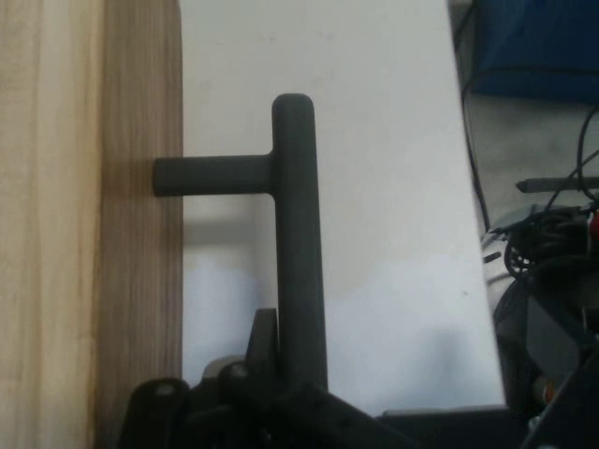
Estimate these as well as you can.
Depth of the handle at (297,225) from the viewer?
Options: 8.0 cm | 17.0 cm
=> 17.0 cm
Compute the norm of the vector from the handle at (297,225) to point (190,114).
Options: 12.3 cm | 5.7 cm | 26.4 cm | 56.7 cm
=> 12.3 cm
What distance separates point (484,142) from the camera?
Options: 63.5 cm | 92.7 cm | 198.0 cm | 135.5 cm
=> 92.7 cm
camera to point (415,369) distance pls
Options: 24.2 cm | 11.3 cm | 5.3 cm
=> 24.2 cm
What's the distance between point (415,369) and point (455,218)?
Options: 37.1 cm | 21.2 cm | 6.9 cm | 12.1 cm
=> 6.9 cm
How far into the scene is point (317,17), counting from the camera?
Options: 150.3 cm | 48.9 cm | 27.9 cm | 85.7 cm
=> 27.9 cm
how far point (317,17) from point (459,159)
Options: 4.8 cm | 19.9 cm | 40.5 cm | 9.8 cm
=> 9.8 cm
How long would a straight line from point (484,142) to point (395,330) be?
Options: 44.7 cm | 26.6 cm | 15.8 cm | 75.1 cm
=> 75.1 cm
